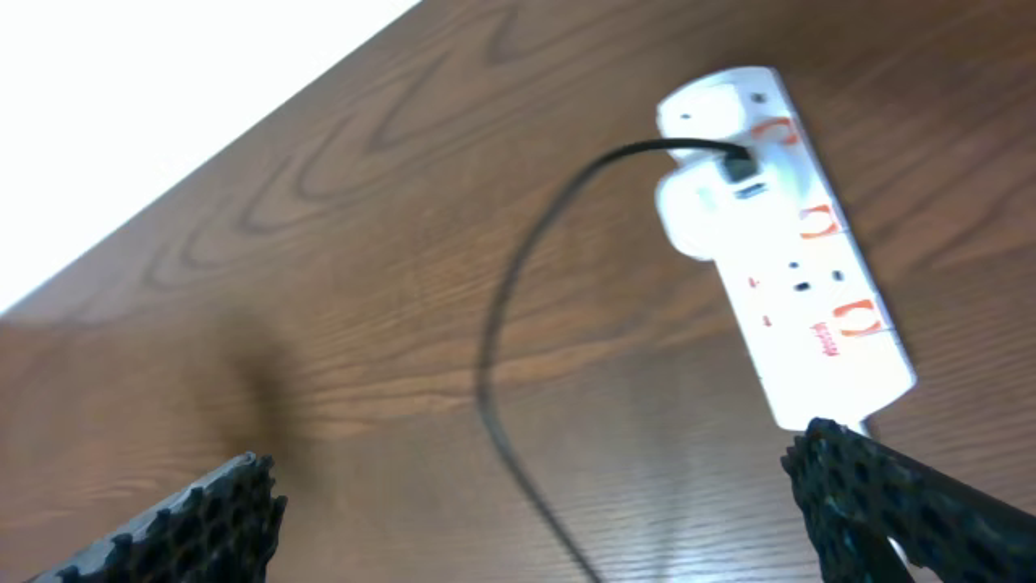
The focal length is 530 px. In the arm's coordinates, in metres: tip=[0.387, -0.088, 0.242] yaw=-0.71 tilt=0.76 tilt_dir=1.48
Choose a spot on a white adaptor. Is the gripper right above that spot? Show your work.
White adaptor: pixel (761, 224)
Going straight down, the gripper lands at: (722, 411)
Offset right in the image ≈ 0.033 m
Offset up in the image ≈ 0.094 m
Image right, in the arm's axes = (cos(yaw), sin(yaw)) = (cos(-0.71), sin(-0.71)) = (0.758, -0.652)
Image up, in the arm's axes = (-sin(yaw), cos(yaw)) = (0.652, 0.758)
Move = offset right × image right + offset up × image up = 0.033 × (0.758, -0.652) + 0.094 × (0.652, 0.758) = (0.086, 0.050) m
New position = tip + move = (0.387, -0.088) + (0.086, 0.050) = (0.473, -0.038) m
Distance to move = √(0.086² + 0.050²) = 0.099 m
Lined up (within 0.02 m)? 0.099 ≥ 0.02, so no
